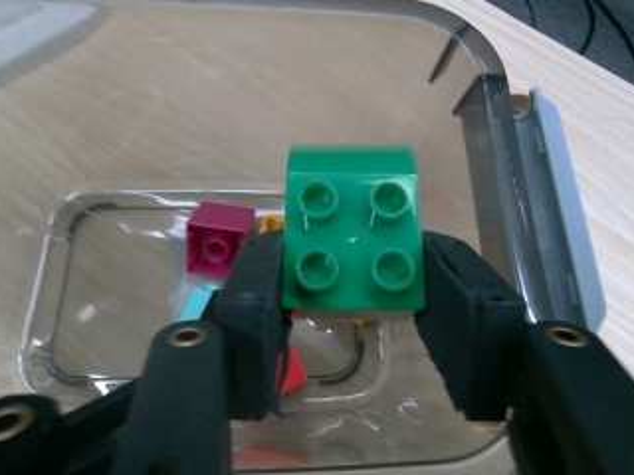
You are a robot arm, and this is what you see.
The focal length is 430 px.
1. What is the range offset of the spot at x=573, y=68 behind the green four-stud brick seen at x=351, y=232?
~0.229 m
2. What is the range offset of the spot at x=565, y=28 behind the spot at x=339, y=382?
~0.979 m
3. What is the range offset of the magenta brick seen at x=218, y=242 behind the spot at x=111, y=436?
~0.171 m
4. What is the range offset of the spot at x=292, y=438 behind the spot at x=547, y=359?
~0.161 m
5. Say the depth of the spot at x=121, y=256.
~0.251 m
